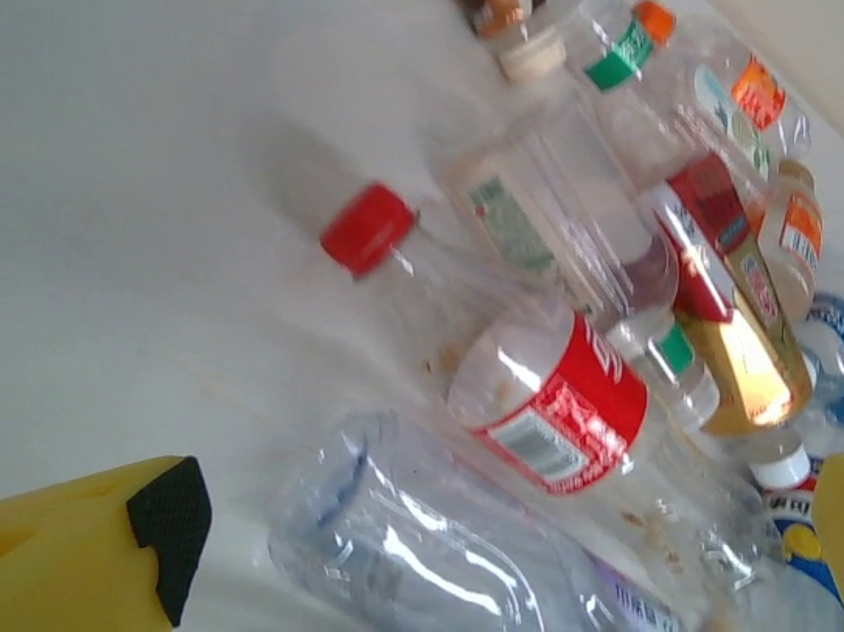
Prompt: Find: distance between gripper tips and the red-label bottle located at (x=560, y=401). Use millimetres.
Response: Approx. 113 mm.

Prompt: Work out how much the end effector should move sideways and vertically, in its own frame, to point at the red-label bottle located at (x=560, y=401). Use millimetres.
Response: 18 mm right, 59 mm down.

